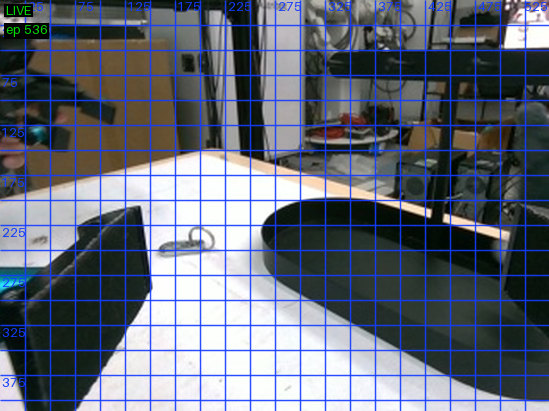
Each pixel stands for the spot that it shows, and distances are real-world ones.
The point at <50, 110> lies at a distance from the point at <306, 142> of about 9.0 feet.
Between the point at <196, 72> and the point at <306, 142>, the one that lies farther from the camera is the point at <306, 142>.
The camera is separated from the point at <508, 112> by 8.9 feet.
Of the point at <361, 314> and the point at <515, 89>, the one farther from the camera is the point at <515, 89>.
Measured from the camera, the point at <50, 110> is 1.4 feet away.
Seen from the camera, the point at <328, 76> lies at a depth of 10.7 feet.
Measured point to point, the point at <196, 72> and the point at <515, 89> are 7.0 feet apart.
